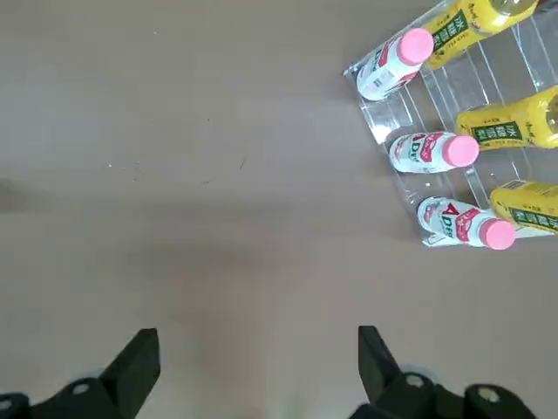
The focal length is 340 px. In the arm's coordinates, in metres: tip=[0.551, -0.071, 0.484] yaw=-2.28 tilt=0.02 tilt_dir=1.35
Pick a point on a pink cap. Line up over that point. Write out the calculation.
Pink cap: at (415, 47)
Where the gripper would land: (280, 208)
Offset right in the image ~ 0.167 m
Offset up in the image ~ 0.216 m
Image right, in the arm's axes = (cos(yaw), sin(yaw)) = (cos(-2.28), sin(-2.28)) = (-0.651, -0.759)
Image up, in the arm's axes = (-sin(yaw), cos(yaw)) = (0.759, -0.651)
Move = offset right * image right + offset up * image up = 0.167 * (-0.651, -0.759) + 0.216 * (0.759, -0.651) = (0.055, -0.267) m
Goal = tip + move = (0.551, -0.071) + (0.055, -0.267) = (0.606, -0.338) m
Distance to move = sqrt(0.055**2 + (-0.267)**2) = 0.273 m
Lined up before the move (within 0.02 m)? 0.273 >= 0.02, so no
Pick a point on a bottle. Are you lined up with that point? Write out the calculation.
Bottle: at (398, 58)
Where the gripper would land: (280, 208)
Offset right in the image ~ 0.152 m
Offset up in the image ~ 0.208 m
Image right, in the arm's axes = (cos(yaw), sin(yaw)) = (cos(-2.28), sin(-2.28)) = (-0.651, -0.759)
Image up, in the arm's axes = (-sin(yaw), cos(yaw)) = (0.759, -0.651)
Move = offset right * image right + offset up * image up = 0.152 * (-0.651, -0.759) + 0.208 * (0.759, -0.651) = (0.059, -0.251) m
Goal = tip + move = (0.551, -0.071) + (0.059, -0.251) = (0.610, -0.322) m
Distance to move = sqrt(0.059**2 + (-0.251)**2) = 0.258 m
Lined up (within 0.02 m)? 0.258 >= 0.02, so no
